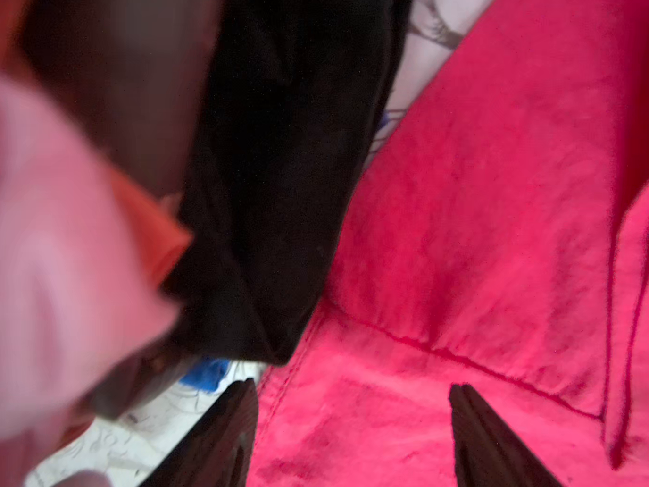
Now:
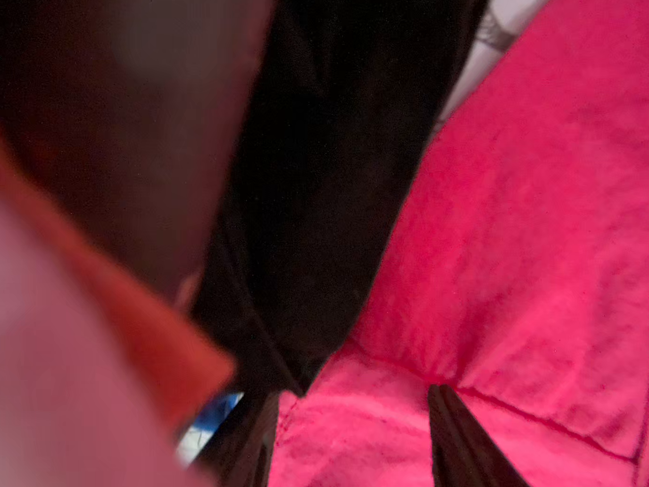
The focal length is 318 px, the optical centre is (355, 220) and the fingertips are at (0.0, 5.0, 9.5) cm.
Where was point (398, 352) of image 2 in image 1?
[375, 315]
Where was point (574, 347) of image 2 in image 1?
[537, 310]
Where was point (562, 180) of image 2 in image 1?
[514, 158]
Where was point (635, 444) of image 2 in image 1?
[600, 401]
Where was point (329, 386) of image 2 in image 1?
[314, 350]
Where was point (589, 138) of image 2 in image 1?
[535, 120]
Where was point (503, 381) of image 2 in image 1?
[474, 343]
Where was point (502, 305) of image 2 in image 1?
[467, 271]
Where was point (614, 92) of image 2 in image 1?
[554, 79]
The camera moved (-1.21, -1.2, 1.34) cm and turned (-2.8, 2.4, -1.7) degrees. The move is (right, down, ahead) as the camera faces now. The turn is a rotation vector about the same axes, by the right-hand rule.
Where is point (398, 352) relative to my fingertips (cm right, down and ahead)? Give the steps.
In image 1: (375, 315)
Lens distortion: small
Corrected for the turn = (375, 315) rotated by (2.8, -2.4, 1.7) degrees = (359, 299)
Disparity in y = 299 - 352 = -53 px
Pixels from centre = 299 - 220 = 79 px
Depth = (focal length × move down - pixels from centre × move ahead) / disparity = (318 × (-1.2) - 79 × 1.34) / (-53) = (-381.6 - 105.86) / (-53) = -487.46 / (-53) = 9.2 cm
Right of the camera ≈ 1.3 cm
Down from the camera ≈ 3.6 cm
From the fingertips = (right, down, depth) - fingertips = (1.3, 3.6, 9.2) - (0.0, 5.0, 9.5) = (1.3, -1.4, -0.3) cm
Between the fingers? maybe
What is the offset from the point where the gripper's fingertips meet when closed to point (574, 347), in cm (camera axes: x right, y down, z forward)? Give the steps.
In image 1: (537, 310)
Lens distortion: small
Corrected for the turn = (537, 310) rotated by (2.8, -2.4, 1.7) degrees = (515, 297)
Disparity in x = 515 - 574 = -59 px
Pixels from centre = 515 - 355 = 160 px
Depth = (focal length × move right - pixels from centre × move ahead) / disparity = (318 × (-1.21) - 160 × 1.34) / (-59) = (-384.78 - 214.4) / (-59) = -599.18 / (-59) = 10.2 cm
Right of the camera ≈ 7.0 cm
Down from the camera ≈ 3.8 cm
From the fingertips = (right, down, depth) - fingertips = (7.0, 3.8, 10.2) - (0.0, 5.0, 9.5) = (7.0, -1.2, 0.7) cm
Between the fingers? no
